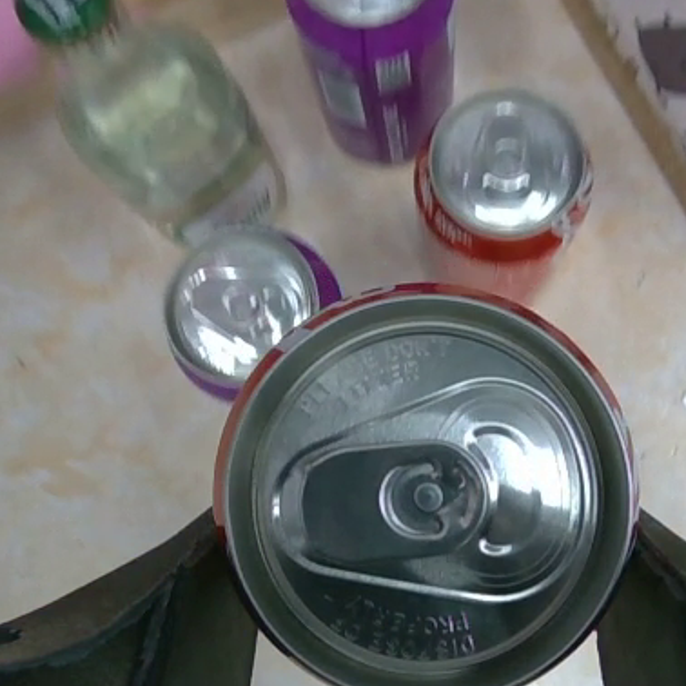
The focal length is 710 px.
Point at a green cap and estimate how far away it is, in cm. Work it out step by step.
Pixel: (62, 6)
Endpoints: (17, 10), (111, 10)
Size in pixels = 111 − 17 = 94 px
Physical size ≈ 2.5 cm
Depth = focal length × physical size / size in pixels = 710 × 2.5 / 94 = 18.9 cm
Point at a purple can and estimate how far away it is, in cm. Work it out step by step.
Pixel: (244, 309)
Endpoints: (174, 360), (300, 242)
Size in pixels = √((300 − 174)² + (360 − 242)²) = 173 px
Physical size ≈ 5.9 cm
Depth = focal length × physical size / size in pixels = 710 × 5.9 / 173 = 24.2 cm
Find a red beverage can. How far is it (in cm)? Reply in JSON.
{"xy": [427, 494], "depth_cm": 10.0}
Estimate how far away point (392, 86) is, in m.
0.281
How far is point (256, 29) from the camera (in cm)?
36.9
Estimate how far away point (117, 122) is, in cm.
22.8
